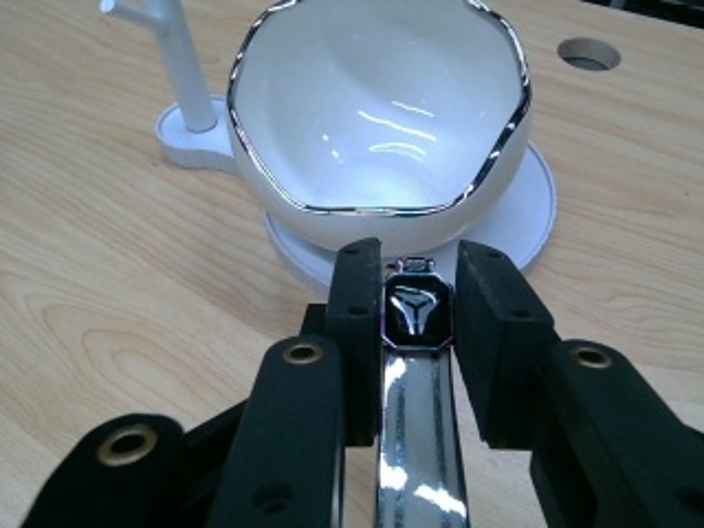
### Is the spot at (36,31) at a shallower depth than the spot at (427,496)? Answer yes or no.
No.

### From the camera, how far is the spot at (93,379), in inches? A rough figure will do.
9

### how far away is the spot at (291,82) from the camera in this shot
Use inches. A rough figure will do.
10

